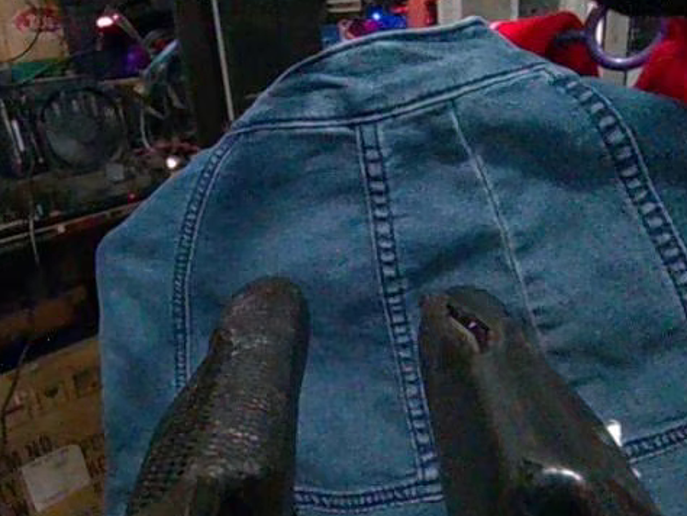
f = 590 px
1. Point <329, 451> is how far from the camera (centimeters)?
31.3 centimetres.
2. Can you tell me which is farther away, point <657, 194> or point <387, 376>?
Point <387, 376>.
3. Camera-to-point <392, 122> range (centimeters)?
25.3 centimetres.
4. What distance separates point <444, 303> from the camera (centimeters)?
9.2 centimetres.
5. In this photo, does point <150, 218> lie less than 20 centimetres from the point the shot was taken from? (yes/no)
No.
